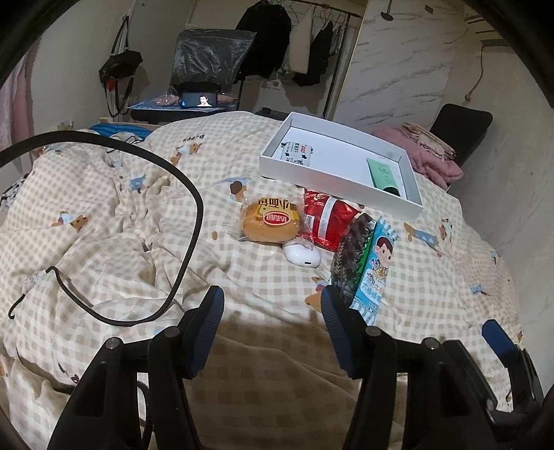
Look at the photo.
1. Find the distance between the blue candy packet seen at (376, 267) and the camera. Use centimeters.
21.6 cm
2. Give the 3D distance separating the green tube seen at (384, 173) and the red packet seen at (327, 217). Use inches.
7.3 in
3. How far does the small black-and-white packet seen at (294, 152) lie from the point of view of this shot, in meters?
0.338 m
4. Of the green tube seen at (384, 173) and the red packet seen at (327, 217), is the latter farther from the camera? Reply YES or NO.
NO
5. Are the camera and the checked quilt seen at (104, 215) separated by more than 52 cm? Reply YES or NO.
NO
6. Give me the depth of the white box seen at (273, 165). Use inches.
11.9 in
